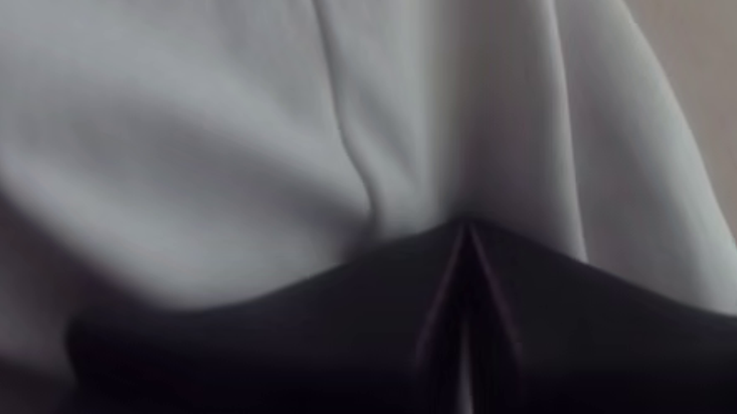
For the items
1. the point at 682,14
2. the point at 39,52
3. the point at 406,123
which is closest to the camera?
the point at 39,52

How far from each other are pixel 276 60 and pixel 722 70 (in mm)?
135

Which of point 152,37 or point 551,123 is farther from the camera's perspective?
point 551,123

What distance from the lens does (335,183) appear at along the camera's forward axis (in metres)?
0.103

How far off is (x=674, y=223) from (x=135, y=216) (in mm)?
116

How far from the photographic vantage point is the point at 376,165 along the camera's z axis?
10.7 cm

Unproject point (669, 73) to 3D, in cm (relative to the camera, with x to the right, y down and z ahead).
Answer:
(8.2, -3.5, 13.8)

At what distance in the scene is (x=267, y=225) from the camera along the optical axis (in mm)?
100

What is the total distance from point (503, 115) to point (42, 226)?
0.089 metres

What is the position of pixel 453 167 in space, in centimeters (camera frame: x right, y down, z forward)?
(1.7, -0.8, 11.1)

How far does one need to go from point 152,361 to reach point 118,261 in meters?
0.053

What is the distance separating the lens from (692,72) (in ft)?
0.467

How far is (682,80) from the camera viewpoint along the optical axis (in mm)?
140

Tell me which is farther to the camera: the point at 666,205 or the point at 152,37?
the point at 666,205

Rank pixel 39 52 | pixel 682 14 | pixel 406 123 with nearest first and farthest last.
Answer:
1. pixel 39 52
2. pixel 406 123
3. pixel 682 14

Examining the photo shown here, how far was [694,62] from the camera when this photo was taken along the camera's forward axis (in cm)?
14.3

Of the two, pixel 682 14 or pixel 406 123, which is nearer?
pixel 406 123

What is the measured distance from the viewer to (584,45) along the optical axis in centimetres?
11.6

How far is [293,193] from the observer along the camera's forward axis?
0.100 metres

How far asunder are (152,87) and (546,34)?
3.07 inches

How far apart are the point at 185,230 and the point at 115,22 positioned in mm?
37

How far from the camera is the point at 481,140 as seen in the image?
112mm

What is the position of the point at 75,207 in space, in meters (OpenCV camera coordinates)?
(-0.049, 0.002, 0.088)
